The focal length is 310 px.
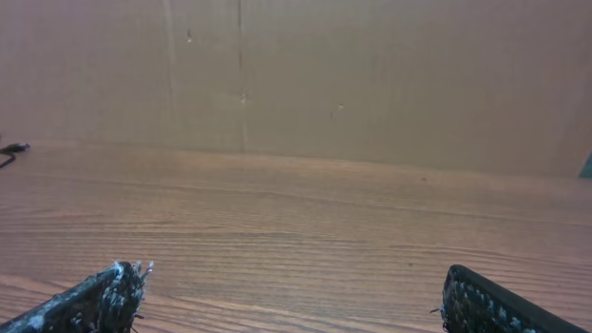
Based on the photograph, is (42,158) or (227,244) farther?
(42,158)

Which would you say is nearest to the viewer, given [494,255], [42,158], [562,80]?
[494,255]

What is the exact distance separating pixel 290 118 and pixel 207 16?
239 mm

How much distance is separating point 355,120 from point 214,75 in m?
0.290

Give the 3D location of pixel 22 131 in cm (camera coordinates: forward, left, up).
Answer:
(70.2, 63.0, 8.0)

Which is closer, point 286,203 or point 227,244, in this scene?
point 227,244

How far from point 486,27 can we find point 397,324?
1.630 feet

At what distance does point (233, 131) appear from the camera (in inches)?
25.27

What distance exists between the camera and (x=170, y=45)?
1.925ft

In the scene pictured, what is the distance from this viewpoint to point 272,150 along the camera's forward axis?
0.648 meters

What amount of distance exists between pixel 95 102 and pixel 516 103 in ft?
2.737

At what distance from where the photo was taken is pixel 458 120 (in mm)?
579

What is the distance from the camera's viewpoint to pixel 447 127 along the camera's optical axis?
587mm

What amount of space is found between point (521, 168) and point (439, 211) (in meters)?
0.266

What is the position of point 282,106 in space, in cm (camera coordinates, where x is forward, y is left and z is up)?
(60.8, 2.6, 11.9)

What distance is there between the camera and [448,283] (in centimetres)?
9.3

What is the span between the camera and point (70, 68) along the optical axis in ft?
2.059

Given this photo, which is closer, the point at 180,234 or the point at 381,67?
the point at 180,234

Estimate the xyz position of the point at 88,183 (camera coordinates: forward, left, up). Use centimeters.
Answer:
(52.0, 35.2, -2.8)

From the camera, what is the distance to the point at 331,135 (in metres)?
0.620

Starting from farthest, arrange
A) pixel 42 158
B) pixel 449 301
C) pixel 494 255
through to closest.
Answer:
pixel 42 158, pixel 494 255, pixel 449 301

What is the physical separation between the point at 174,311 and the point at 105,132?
0.533 metres

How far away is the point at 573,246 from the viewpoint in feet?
1.318
